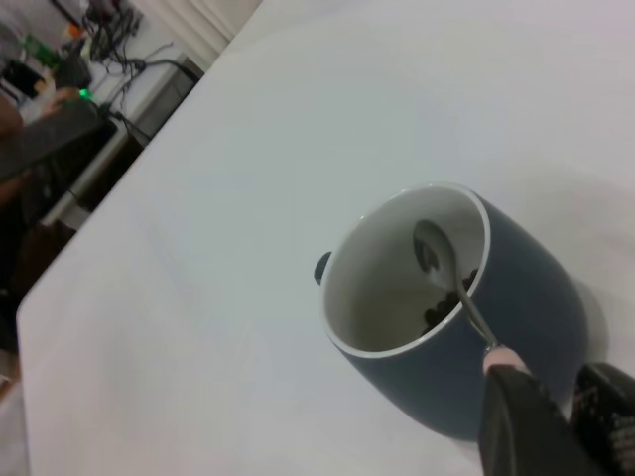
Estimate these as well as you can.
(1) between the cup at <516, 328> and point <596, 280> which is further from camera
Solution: Point <596, 280>
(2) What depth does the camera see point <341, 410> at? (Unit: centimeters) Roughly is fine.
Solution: 33cm
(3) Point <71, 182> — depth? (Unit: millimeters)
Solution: 1176mm
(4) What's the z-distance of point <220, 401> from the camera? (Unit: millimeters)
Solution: 405mm
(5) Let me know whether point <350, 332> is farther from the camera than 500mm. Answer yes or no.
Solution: No
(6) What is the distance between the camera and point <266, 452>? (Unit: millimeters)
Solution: 353mm
